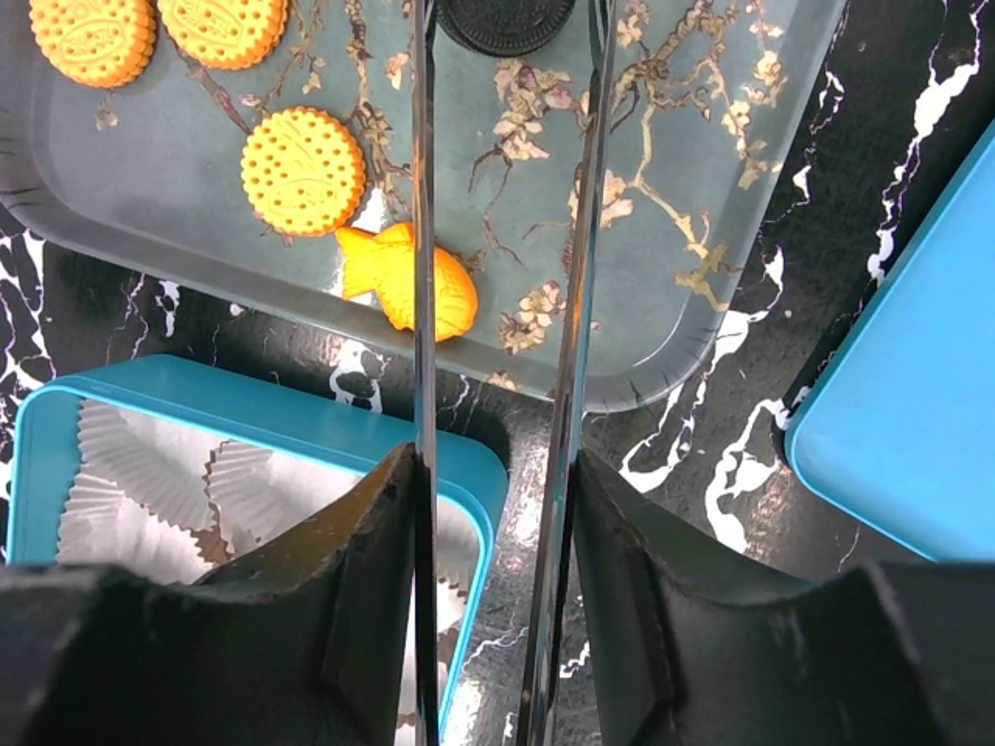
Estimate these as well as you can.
**Reading the picture as a north-up map, is the blue lid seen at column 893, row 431 further south than the black round cookie seen at column 488, row 27?**
Yes.

**Seen from the wrist camera, if the arm fetches the blue lid and brings it back to the gripper's starting point, is the trip out a move to the left?**
No.

**Rotating the image by a half turn, which half holds the blue lid, right or left?**
Left.

